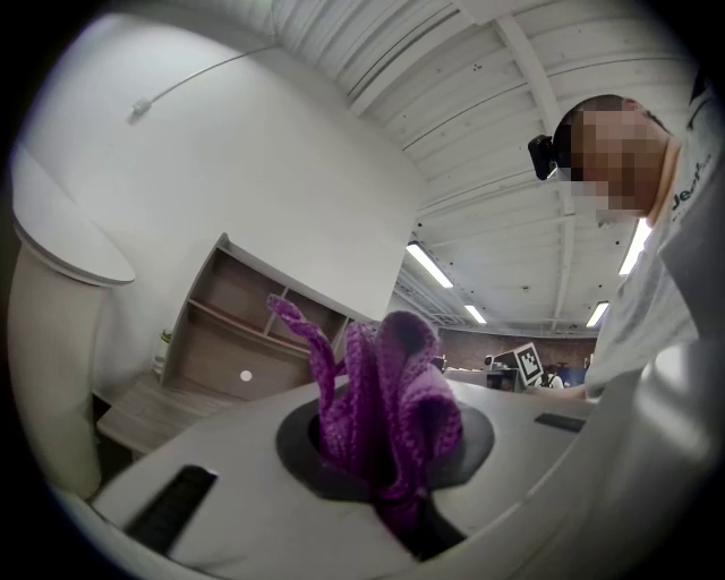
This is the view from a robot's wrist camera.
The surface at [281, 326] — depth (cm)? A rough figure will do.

74

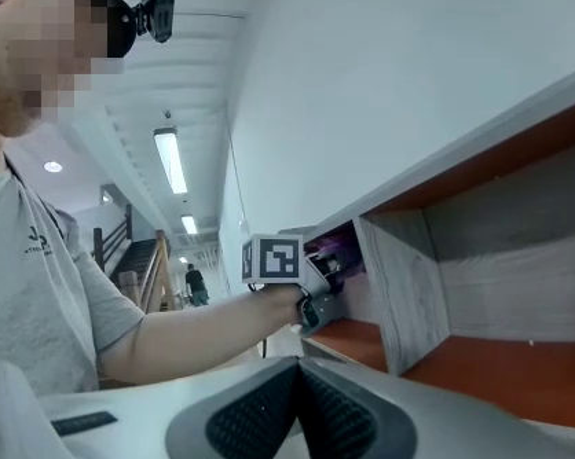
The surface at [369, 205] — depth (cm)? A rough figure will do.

22

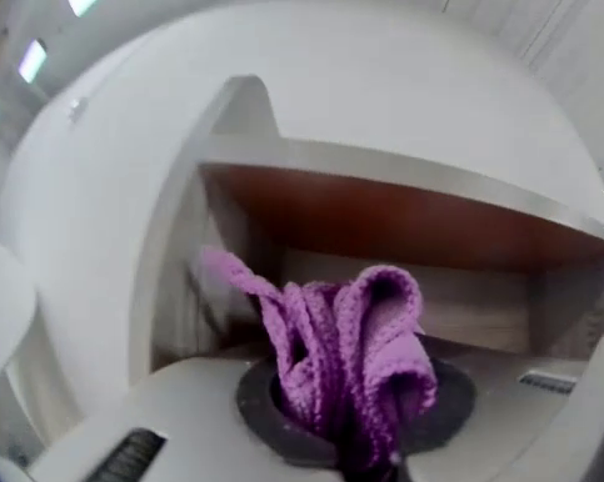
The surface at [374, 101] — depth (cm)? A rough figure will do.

24

